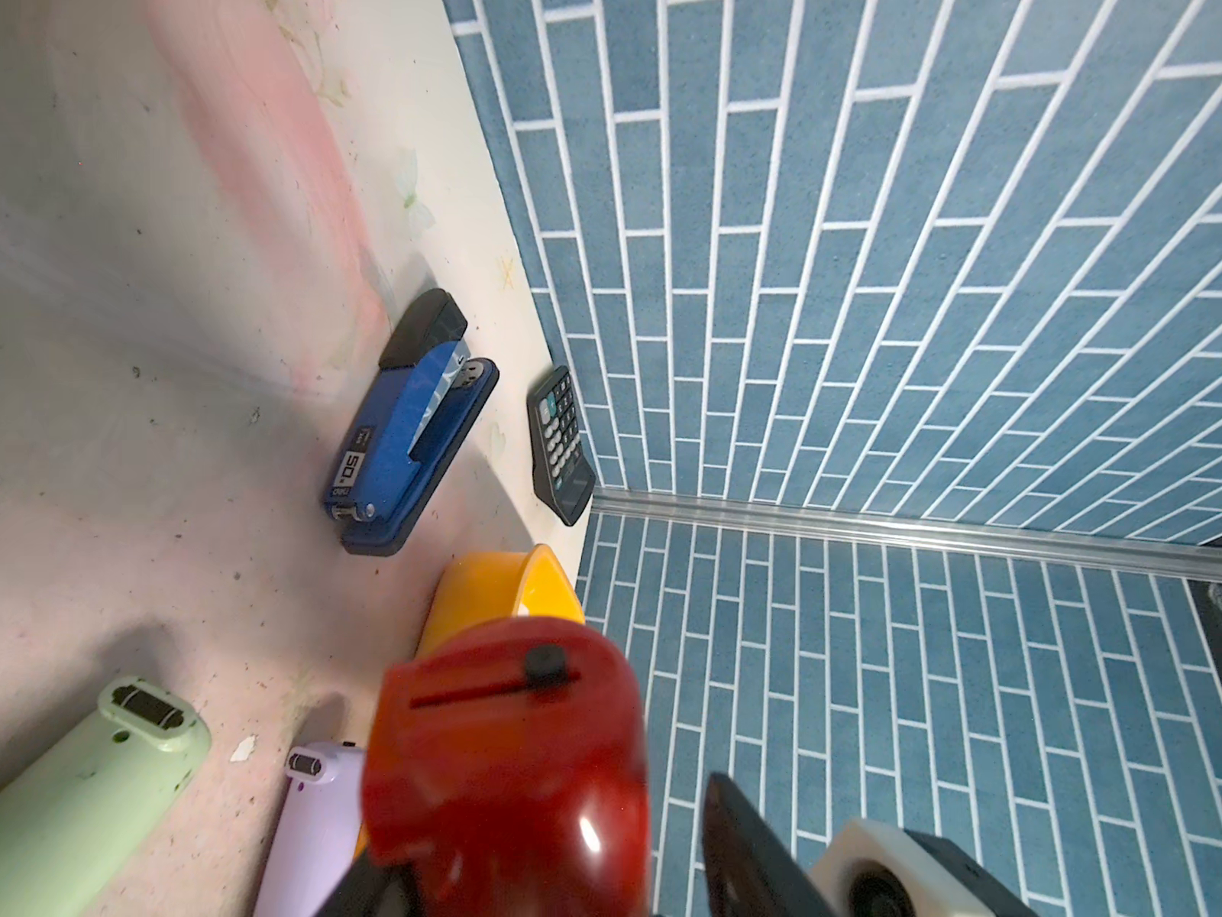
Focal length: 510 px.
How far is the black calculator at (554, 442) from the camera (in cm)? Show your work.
Real span ~ 15.1 cm
Edges: (541, 384), (574, 523)
Span in the image = sqrt((574 - 541)**2 + (523 - 384)**2) = 143 px
Distance = focal length * real span / span in the image = 510 * 15.1 / 143 = 53.9 cm
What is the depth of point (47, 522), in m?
0.151
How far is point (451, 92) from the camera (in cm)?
33.2
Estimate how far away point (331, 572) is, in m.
0.269
